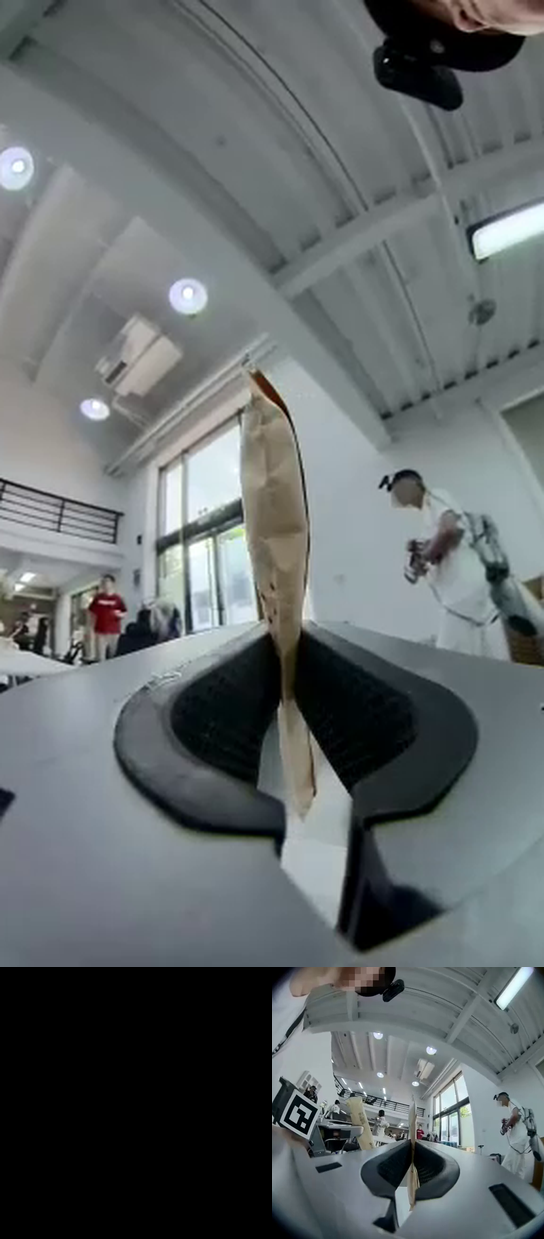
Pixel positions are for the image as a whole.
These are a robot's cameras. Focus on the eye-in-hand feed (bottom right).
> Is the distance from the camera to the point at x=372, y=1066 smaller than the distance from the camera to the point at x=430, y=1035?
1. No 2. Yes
1
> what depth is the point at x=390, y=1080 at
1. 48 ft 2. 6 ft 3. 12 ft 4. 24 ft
4
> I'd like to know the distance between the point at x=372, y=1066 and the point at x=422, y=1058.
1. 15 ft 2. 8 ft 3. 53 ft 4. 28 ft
1
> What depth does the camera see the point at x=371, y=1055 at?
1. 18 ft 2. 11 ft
1
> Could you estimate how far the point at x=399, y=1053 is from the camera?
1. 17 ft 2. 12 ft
1
